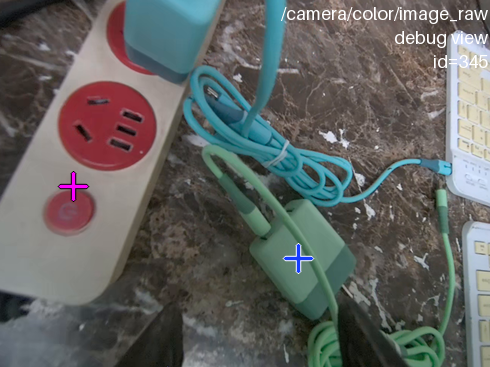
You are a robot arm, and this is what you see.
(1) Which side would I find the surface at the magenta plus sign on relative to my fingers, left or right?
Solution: Left.
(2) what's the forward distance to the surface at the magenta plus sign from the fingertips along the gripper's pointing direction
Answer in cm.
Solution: Approx. 2.5 cm.
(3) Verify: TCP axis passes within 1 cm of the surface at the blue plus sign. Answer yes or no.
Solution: No.
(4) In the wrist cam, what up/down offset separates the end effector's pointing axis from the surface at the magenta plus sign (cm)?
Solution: 3.7 cm up.
